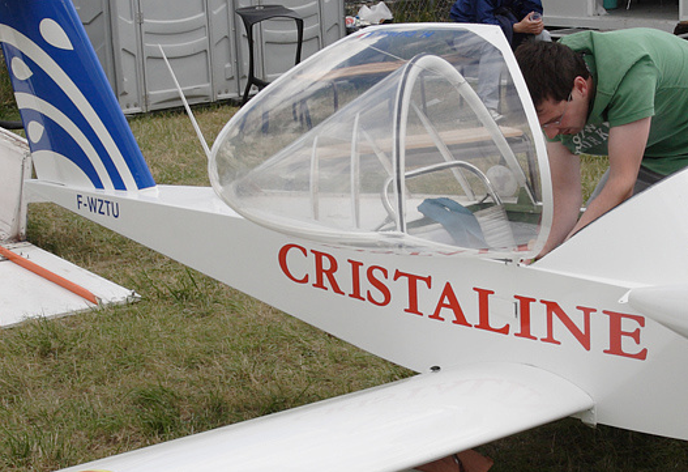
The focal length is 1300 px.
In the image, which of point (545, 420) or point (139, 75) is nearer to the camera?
point (545, 420)

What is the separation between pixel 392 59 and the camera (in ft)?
13.7

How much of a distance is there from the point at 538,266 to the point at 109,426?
2.00 m

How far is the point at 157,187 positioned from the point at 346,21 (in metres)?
8.11

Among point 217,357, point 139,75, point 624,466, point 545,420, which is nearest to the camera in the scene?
point 545,420

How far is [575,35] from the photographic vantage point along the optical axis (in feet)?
13.8

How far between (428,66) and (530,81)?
1.07 ft

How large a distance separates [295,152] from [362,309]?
604 millimetres

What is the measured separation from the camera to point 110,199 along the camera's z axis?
544 cm

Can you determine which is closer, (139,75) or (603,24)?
(139,75)

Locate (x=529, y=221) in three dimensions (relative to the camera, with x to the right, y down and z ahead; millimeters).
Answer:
(563, -43, 3938)

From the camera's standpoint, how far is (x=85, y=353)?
5.88 m

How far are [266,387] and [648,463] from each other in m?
1.68

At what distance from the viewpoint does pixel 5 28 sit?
5.92 meters

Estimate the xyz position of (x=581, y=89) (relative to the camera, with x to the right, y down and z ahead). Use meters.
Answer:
(0.74, -0.46, 4.06)

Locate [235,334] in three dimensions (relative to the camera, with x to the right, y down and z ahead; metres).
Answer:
(-0.50, 0.45, 6.05)

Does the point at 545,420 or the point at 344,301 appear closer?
the point at 545,420

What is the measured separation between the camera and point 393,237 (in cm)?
411

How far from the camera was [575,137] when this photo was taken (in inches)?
174

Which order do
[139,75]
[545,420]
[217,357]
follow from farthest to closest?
[139,75]
[217,357]
[545,420]

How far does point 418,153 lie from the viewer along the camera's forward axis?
4071 mm

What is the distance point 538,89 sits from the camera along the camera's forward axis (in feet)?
13.1

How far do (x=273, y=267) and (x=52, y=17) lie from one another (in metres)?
1.69
